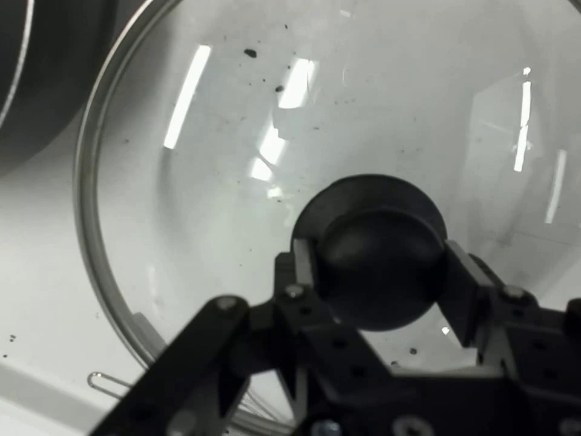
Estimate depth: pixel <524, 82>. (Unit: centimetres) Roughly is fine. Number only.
25
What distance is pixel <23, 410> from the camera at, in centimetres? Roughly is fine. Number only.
33
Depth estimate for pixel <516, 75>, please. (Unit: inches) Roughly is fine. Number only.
10
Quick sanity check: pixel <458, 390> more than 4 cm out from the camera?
Yep
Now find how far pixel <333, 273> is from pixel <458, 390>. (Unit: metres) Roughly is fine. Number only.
0.07
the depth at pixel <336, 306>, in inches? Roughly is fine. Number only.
6
